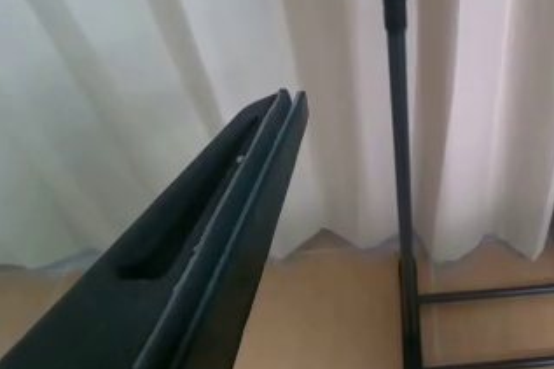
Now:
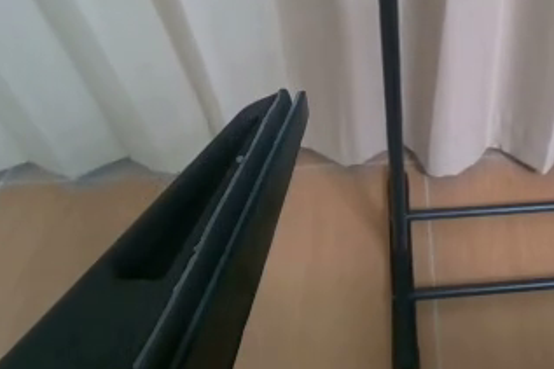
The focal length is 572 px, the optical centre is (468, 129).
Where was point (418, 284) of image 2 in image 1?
[426, 363]
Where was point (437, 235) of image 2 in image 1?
[441, 318]
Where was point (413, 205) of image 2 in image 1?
[420, 287]
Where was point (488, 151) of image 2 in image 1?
[485, 238]
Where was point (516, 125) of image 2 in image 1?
[509, 220]
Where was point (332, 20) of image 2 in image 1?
[354, 151]
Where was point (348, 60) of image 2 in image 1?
[367, 178]
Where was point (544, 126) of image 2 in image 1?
[533, 223]
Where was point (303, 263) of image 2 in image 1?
[330, 346]
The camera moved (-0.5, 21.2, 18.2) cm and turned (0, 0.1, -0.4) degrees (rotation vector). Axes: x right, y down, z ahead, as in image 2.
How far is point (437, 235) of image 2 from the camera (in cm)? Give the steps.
In image 1: (441, 318)
Lens distortion: small
Corrected for the turn = (441, 318) rotated by (0, -0.1, 0.4) degrees = (439, 318)
Parallax in y = 318 - 235 = 83 px
Pixels from centre = 318 - 129 = 189 px
Depth = (focal length * move down - pixels from centre * move ahead) / parallax = (572 * 21.2 - 189 * 18.2) / 83 = (12126.4 - 3439.8) / 83 = 8686.6 / 83 = 104.7 cm
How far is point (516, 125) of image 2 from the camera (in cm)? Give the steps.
In image 1: (509, 220)
Lens distortion: small
Corrected for the turn = (509, 220) rotated by (0, -0.1, 0.4) degrees = (507, 220)
Parallax in y = 220 - 125 = 95 px
Pixels from centre = 220 - 129 = 91 px
Depth = (focal length * move down - pixels from centre * move ahead) / parallax = (572 * 21.2 - 91 * 18.2) / 95 = (12126.4 - 1656.2) / 95 = 10470.2 / 95 = 110.2 cm
